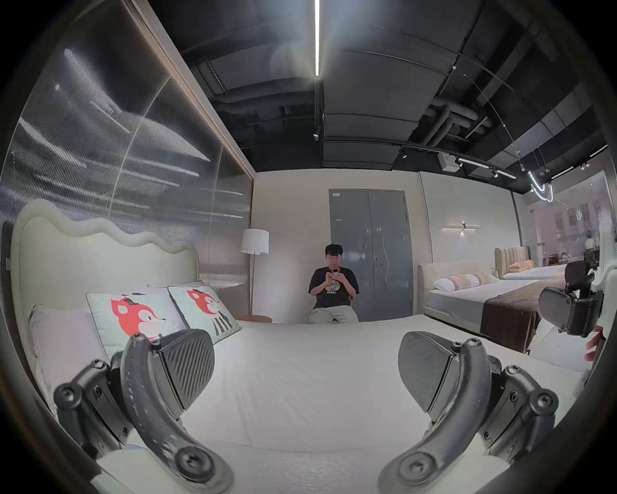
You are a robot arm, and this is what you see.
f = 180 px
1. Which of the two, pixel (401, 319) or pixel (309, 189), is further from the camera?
pixel (309, 189)
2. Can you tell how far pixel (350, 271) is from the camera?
2.01m
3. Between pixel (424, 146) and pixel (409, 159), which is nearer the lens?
pixel (424, 146)
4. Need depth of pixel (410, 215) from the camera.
3.01m
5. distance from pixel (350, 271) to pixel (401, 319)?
0.85m
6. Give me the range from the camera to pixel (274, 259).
3.01m
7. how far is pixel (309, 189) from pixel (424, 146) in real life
2.13m
